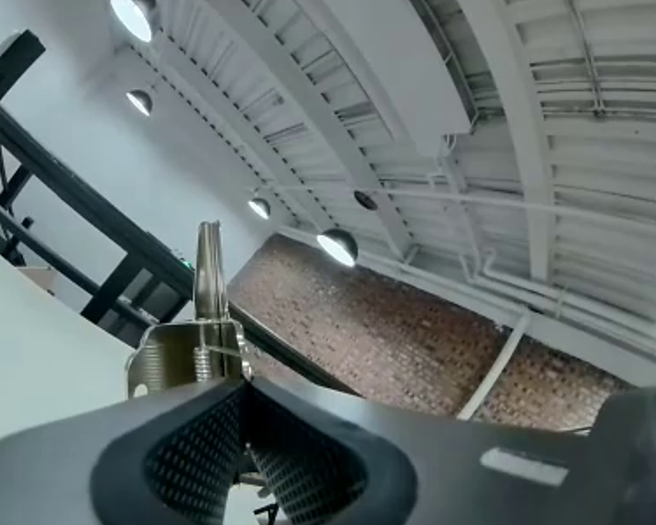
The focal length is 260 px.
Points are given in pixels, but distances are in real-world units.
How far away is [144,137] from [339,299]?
16.510 feet

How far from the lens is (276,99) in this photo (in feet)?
10.086

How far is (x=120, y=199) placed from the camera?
4270 mm

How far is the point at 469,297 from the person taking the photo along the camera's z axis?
316.5 centimetres

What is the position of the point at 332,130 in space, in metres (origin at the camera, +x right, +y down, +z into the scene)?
(0.099, -1.414, 2.750)

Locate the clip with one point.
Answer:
[199, 334]

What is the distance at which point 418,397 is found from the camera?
2.785 meters

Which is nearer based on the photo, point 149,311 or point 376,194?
point 376,194

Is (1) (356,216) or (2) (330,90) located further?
(1) (356,216)

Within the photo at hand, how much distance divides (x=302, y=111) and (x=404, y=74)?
1.288 meters

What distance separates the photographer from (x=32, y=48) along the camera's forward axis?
68.2cm

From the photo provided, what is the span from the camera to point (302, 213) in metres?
6.219

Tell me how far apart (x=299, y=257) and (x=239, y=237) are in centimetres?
168.9

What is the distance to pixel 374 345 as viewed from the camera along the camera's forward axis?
3.489 m

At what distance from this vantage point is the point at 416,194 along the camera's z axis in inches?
96.10

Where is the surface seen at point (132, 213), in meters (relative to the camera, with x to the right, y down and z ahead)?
(-4.049, -1.048, 4.513)

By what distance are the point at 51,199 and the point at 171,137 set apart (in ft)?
9.198

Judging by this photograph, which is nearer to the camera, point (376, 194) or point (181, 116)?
point (376, 194)
